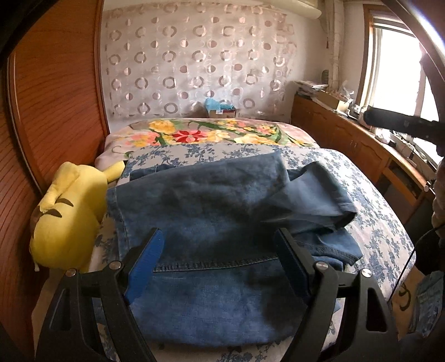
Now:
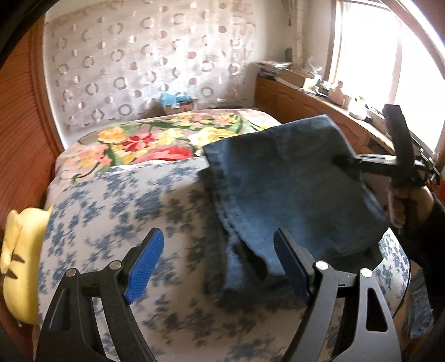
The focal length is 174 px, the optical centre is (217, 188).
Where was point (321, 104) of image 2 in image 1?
[351, 126]
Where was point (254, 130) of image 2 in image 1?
[291, 142]
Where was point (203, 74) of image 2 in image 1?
[247, 86]
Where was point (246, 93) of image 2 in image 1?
[284, 109]
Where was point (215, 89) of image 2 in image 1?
[257, 102]
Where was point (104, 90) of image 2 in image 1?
[153, 86]
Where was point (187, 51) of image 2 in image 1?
[234, 63]
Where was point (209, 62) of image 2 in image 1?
[253, 75]
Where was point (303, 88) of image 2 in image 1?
[336, 110]
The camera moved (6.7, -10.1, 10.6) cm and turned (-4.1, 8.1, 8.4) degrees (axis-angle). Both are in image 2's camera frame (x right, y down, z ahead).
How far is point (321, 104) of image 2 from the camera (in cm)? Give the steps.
Same point in image 1: (351, 126)
Lens distortion: too large to triangulate
Depth ≈ 115.4 cm
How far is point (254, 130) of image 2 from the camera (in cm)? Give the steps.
Same point in image 1: (291, 142)
Lens distortion: too large to triangulate
Depth ≈ 106.5 cm
